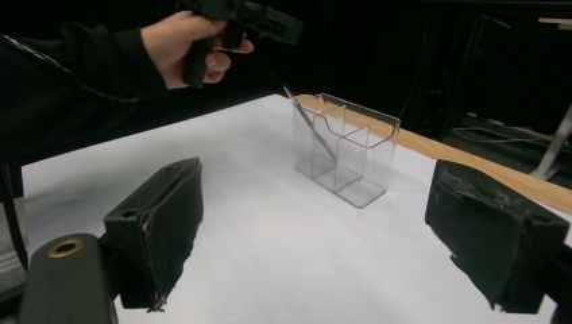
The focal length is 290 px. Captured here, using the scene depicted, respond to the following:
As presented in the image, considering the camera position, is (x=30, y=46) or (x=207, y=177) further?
(x=207, y=177)

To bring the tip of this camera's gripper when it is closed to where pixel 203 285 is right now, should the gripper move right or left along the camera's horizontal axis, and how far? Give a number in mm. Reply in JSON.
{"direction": "left", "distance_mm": 86}

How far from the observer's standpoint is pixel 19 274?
3.583 ft

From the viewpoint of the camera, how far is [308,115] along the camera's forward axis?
366mm

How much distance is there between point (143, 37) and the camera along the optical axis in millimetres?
314

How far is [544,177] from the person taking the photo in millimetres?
1406

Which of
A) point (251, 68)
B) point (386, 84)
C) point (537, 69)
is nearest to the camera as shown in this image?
point (251, 68)

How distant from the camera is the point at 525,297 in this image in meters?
0.062

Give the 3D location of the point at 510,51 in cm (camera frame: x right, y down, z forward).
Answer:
(133.9, -65.2, 173.0)

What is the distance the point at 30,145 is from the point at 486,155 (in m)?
1.960

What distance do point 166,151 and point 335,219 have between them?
307mm

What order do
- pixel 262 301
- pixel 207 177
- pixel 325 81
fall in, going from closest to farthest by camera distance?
pixel 262 301 < pixel 207 177 < pixel 325 81

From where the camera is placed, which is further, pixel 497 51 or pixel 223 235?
pixel 497 51

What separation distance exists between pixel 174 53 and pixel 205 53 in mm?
34

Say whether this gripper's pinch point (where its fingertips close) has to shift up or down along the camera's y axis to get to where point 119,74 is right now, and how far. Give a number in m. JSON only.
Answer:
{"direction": "up", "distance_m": 0.098}

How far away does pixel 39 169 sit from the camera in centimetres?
45.7

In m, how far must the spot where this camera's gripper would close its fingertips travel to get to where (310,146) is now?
0.275

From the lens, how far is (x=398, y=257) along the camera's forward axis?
0.965 feet

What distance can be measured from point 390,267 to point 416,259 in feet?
0.097

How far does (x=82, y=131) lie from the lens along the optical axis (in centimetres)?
32.5

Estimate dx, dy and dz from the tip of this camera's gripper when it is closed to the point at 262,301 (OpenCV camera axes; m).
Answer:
(-0.029, 0.117, 0.146)

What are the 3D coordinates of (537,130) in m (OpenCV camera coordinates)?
(1.585, -0.197, 1.828)

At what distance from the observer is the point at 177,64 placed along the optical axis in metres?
0.343

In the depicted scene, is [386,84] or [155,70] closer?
[155,70]

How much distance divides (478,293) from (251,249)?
0.702ft

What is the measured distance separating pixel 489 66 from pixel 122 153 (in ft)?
6.993

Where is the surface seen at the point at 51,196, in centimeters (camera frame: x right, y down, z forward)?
(-31.8, 4.8, 39.6)
